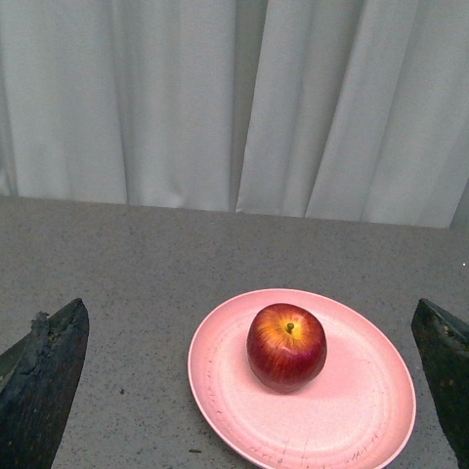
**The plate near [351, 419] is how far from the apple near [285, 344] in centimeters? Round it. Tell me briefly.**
About 10 centimeters.

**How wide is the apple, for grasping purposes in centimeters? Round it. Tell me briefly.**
roughly 8 centimeters

